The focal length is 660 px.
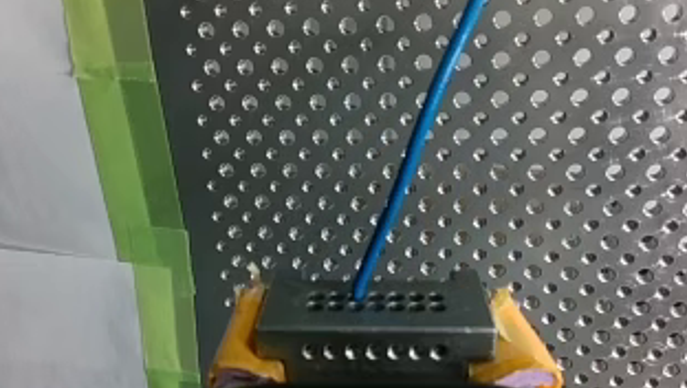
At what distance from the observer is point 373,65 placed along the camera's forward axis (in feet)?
1.176

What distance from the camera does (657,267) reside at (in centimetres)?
36.1

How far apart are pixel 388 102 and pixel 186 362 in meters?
0.230

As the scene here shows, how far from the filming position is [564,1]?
328 millimetres

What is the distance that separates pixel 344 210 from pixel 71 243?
0.620 ft

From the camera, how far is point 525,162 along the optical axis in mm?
357

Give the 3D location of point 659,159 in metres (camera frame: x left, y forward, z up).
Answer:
(-0.164, 0.342, 0.018)

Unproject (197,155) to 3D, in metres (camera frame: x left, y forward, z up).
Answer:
(0.087, 0.400, 0.023)

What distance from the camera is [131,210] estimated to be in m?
0.423

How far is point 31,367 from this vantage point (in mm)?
501

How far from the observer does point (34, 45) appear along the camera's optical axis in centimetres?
40.0

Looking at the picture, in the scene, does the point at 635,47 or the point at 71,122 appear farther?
the point at 71,122

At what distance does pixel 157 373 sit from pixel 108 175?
146 mm

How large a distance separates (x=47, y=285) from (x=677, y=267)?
402 millimetres

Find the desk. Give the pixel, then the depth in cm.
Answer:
[668, 210], 34.9 cm

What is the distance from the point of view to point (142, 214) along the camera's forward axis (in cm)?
42.3

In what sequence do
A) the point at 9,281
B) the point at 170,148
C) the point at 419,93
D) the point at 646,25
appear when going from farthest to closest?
the point at 9,281 → the point at 170,148 → the point at 419,93 → the point at 646,25

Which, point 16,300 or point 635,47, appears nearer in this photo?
point 635,47
